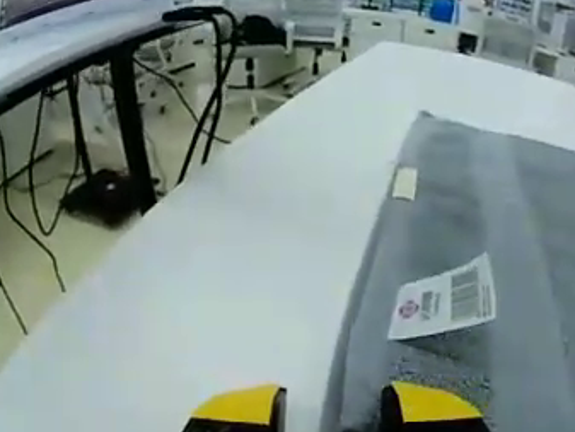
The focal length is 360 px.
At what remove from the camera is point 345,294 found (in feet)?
0.57

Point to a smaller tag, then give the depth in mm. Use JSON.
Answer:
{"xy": [403, 183], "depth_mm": 257}

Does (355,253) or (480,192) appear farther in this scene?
(480,192)

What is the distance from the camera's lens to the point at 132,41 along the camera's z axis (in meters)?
0.24

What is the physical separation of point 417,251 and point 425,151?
14.6 centimetres

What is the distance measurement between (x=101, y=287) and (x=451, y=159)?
0.28m

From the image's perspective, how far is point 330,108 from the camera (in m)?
0.41

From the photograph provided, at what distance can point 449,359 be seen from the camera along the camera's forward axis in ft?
0.44

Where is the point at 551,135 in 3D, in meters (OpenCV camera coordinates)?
(0.342, -0.110, 0.375)

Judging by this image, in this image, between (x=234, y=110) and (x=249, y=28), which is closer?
(x=249, y=28)

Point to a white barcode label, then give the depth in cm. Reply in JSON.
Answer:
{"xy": [441, 299], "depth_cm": 14.5}

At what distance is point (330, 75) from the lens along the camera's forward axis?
0.54 m

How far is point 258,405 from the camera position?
0.307 ft

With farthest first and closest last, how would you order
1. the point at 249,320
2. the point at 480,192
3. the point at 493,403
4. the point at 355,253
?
the point at 480,192 > the point at 355,253 > the point at 249,320 > the point at 493,403

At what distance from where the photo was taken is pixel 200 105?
288.6cm

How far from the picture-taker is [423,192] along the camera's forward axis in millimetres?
248

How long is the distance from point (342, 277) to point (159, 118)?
2805 mm

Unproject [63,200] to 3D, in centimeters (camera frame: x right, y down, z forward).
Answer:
(-119.4, -8.4, 165.0)

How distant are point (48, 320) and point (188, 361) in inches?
3.51
